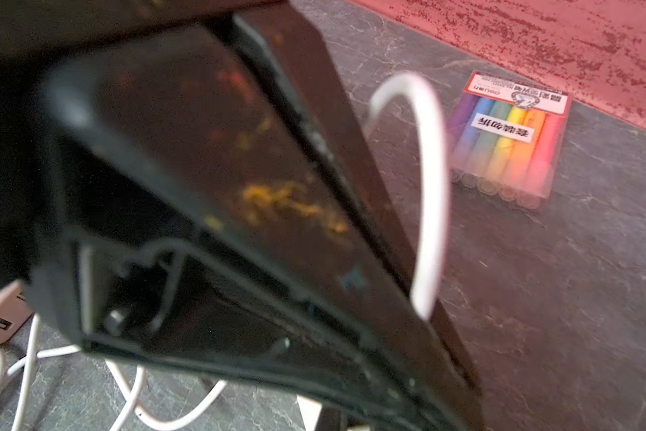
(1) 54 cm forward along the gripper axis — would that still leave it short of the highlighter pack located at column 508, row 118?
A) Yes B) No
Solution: B)
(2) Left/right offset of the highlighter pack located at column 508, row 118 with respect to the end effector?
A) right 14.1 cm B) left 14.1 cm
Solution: A)
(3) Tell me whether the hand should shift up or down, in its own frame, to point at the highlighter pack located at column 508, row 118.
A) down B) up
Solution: B)
